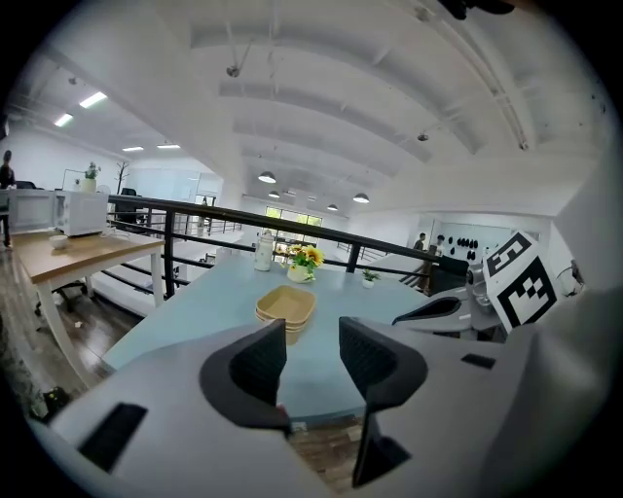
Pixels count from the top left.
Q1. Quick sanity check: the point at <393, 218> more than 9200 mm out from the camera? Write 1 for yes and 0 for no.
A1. 0

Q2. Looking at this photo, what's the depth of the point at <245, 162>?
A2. about 469.7 cm

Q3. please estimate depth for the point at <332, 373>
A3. about 21.9 cm

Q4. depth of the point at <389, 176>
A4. about 443.2 cm

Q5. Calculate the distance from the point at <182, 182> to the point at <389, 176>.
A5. about 701.8 cm

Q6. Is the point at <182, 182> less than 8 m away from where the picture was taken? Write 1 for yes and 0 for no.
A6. 1

